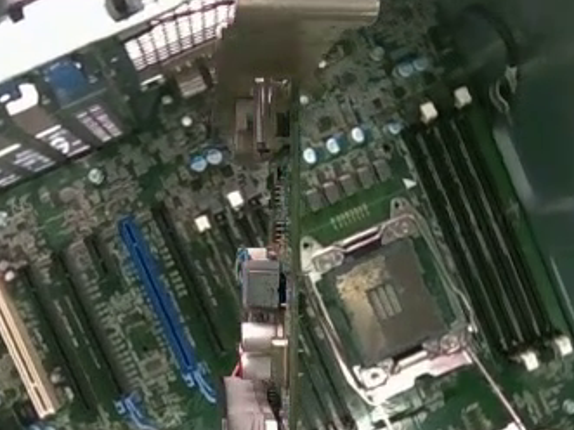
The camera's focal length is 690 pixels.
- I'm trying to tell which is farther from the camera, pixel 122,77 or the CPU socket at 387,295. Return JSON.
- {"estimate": "CPU socket at 387,295"}
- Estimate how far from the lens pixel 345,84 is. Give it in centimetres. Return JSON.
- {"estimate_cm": 39.3}
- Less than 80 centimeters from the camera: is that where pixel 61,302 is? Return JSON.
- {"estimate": true}
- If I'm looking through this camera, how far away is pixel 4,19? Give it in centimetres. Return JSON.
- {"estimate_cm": 39.4}
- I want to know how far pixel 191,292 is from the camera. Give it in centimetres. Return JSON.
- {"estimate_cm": 36.9}
